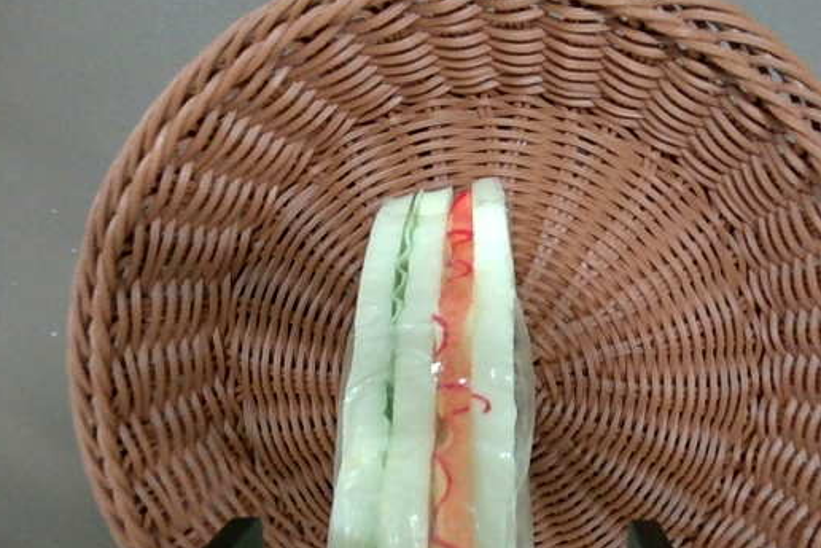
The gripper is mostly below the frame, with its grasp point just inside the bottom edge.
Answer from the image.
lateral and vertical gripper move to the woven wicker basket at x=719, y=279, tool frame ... right by 0.10 m / up by 0.06 m
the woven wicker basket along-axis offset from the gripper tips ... 0.09 m
